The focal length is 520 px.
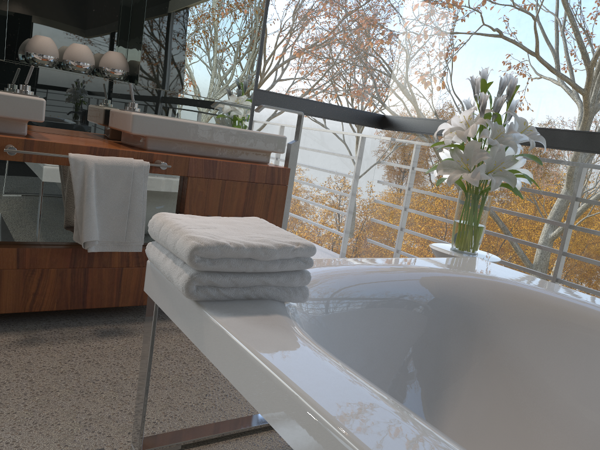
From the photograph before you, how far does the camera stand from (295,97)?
298 centimetres

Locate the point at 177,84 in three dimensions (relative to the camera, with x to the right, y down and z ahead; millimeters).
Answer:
(-602, -665, 2548)

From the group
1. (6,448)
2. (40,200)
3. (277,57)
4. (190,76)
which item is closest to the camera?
(6,448)

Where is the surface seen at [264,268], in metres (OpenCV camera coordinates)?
(-0.08, 0.10, 1.11)

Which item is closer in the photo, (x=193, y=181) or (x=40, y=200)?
(x=40, y=200)

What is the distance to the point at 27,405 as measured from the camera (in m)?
1.48

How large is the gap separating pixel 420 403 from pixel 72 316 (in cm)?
143

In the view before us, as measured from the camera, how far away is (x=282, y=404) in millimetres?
781

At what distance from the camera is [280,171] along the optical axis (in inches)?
96.8

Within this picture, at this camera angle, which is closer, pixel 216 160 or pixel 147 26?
pixel 216 160

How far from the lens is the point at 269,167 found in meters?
2.42

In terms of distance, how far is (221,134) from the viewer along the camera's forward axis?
91.2 inches

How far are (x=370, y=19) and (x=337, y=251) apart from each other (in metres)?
44.5

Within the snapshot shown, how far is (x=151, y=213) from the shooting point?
2206 millimetres

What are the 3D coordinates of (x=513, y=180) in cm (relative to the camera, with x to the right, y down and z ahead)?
(86, -16, 209)

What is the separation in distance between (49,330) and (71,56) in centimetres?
120

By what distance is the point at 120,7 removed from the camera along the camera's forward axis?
2.55 m

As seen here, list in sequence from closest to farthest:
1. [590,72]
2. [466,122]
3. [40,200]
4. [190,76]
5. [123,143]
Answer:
[40,200]
[466,122]
[123,143]
[190,76]
[590,72]

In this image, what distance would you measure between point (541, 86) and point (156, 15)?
3483 millimetres

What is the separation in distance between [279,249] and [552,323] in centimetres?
97

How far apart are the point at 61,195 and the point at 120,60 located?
0.79m

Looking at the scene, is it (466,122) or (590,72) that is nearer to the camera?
(466,122)

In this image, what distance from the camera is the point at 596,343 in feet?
4.88
